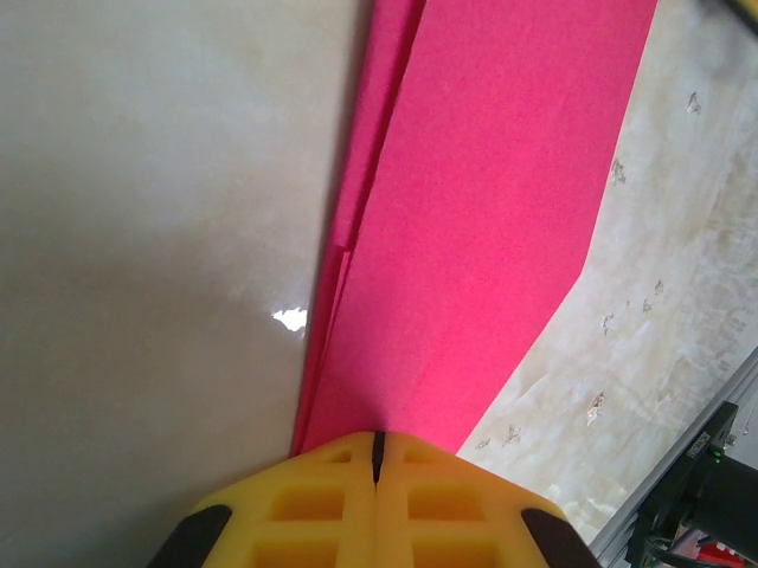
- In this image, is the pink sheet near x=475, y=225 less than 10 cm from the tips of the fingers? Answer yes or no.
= Yes.
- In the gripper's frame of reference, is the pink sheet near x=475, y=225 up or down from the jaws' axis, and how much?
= 4.3 cm up.
